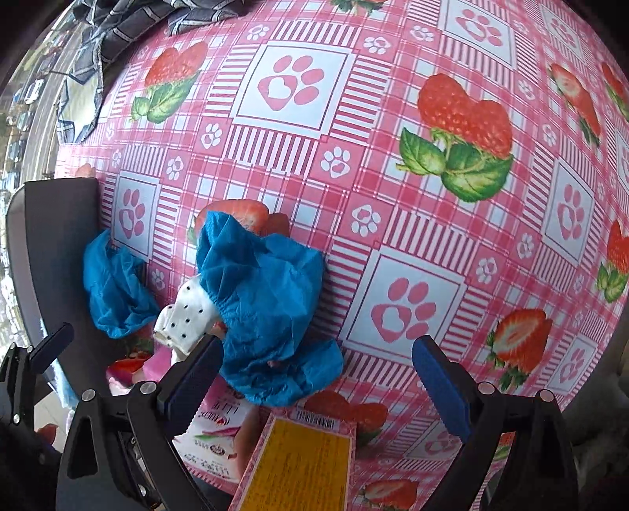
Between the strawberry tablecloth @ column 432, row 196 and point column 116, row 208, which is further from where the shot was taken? Point column 116, row 208.
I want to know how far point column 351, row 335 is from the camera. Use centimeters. 15.8 cm.
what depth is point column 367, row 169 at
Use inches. 5.2 in.
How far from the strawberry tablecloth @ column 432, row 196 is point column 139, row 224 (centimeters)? 23.9 cm.
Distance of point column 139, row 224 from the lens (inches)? 7.0 in.
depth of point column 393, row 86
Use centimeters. 11.6 cm.
